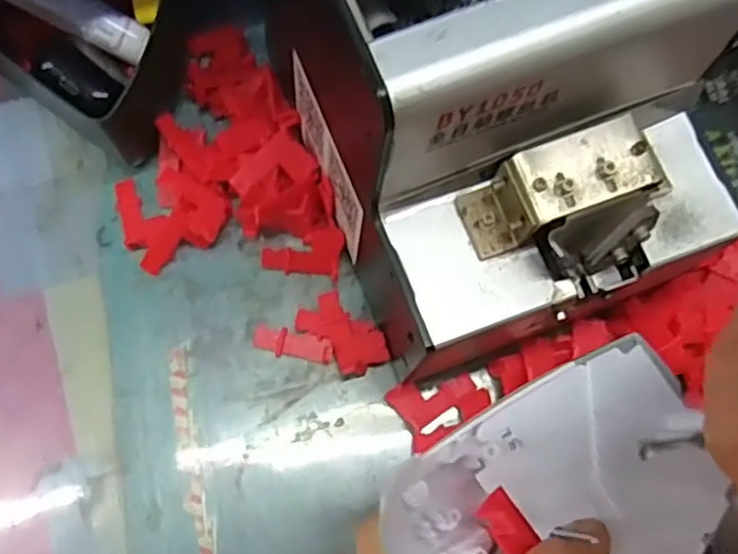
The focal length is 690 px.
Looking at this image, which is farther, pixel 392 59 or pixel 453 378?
pixel 453 378

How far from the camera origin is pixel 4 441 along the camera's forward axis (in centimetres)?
29.4

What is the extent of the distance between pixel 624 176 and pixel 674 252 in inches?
1.59

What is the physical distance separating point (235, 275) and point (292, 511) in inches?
4.48

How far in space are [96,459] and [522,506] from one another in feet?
0.623

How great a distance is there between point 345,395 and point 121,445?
10.5cm

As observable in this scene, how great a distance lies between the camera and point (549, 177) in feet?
0.773

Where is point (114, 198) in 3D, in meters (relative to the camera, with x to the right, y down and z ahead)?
(-0.126, -0.038, 0.332)

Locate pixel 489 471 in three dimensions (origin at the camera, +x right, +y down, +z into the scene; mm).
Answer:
(36, 59, 209)

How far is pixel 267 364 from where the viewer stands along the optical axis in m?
0.314

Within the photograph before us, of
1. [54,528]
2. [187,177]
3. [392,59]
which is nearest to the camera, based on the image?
[392,59]

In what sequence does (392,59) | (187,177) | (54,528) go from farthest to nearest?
(187,177)
(54,528)
(392,59)

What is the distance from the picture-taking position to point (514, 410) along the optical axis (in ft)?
0.701

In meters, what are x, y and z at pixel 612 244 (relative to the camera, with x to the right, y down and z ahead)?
(0.084, -0.010, 0.252)

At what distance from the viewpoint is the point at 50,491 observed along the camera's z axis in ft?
0.945

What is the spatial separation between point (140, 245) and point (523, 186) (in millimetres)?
178

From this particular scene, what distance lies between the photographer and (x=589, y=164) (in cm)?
23.8

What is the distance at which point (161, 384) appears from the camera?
306 millimetres

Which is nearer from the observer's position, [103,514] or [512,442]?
[512,442]

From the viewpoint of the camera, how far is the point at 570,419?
22.0cm

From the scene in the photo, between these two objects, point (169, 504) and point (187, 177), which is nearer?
point (169, 504)

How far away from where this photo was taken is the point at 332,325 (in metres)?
0.311

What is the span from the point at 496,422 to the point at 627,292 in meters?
0.133
